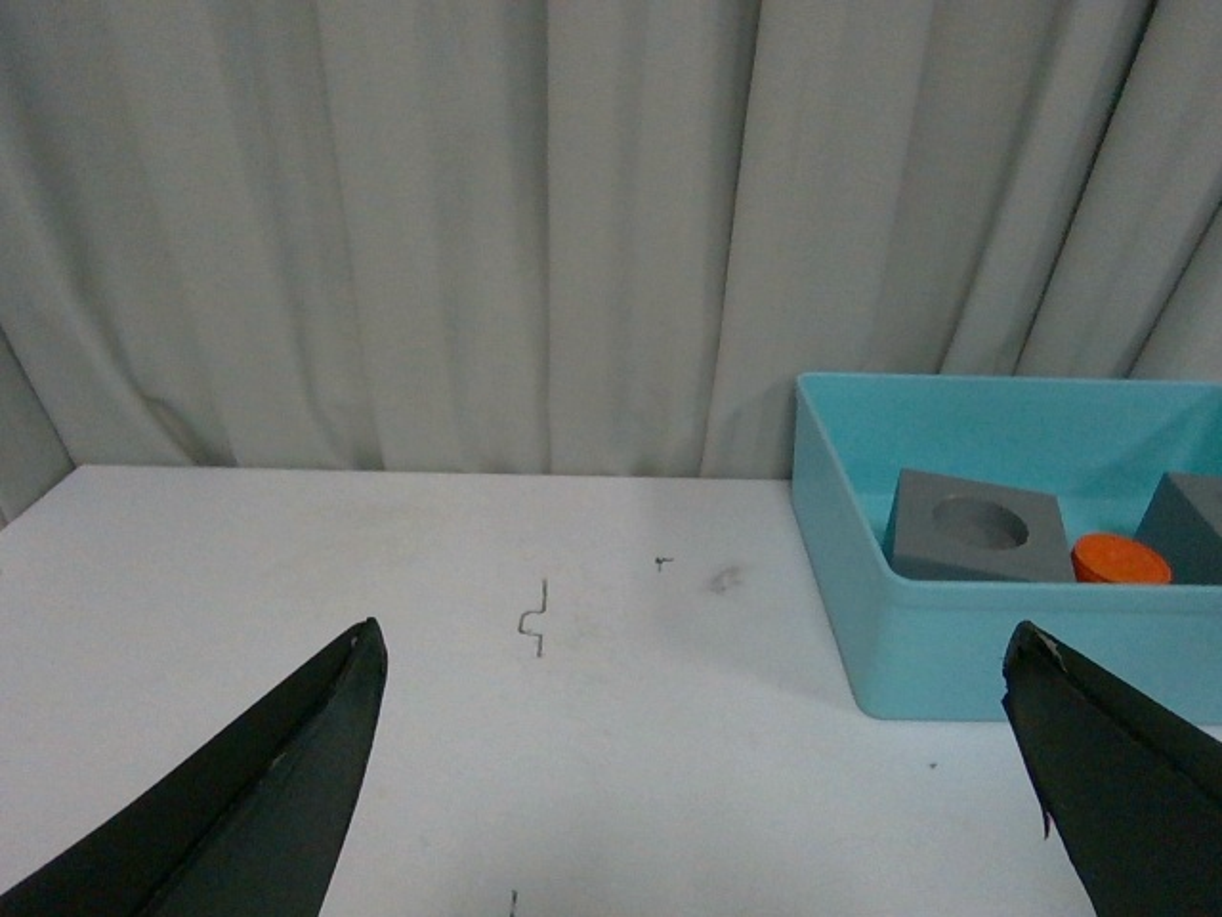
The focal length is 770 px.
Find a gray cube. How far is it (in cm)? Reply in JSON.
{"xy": [957, 526], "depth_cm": 43.5}
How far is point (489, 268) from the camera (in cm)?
50.8
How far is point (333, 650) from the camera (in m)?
0.09
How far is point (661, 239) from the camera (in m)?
0.49
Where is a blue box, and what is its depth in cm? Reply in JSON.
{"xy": [1093, 440], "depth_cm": 56.4}
